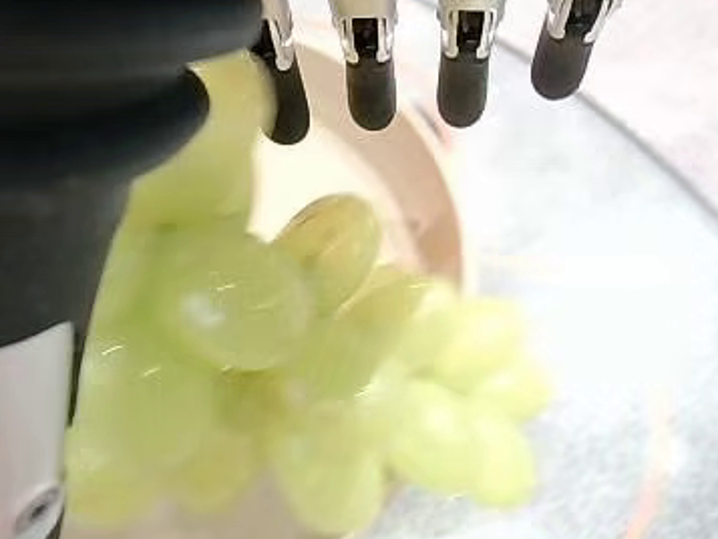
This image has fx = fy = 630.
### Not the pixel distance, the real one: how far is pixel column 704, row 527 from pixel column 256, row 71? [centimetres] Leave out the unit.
59

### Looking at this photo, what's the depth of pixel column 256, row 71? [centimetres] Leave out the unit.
14

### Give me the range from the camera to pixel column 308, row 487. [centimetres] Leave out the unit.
15

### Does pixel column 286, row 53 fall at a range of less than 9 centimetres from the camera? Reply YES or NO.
NO

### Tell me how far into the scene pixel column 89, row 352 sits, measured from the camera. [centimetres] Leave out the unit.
14

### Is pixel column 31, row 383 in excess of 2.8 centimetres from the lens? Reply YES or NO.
YES

